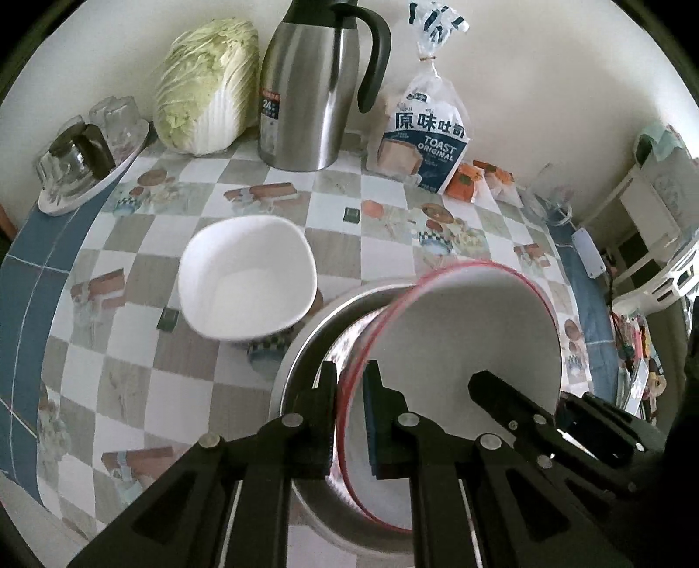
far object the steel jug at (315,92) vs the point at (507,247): point at (507,247)
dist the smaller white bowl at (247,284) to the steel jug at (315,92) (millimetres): 241
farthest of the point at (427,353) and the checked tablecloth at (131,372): checked tablecloth at (131,372)
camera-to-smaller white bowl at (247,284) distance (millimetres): 255
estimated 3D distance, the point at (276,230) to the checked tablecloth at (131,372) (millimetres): 199
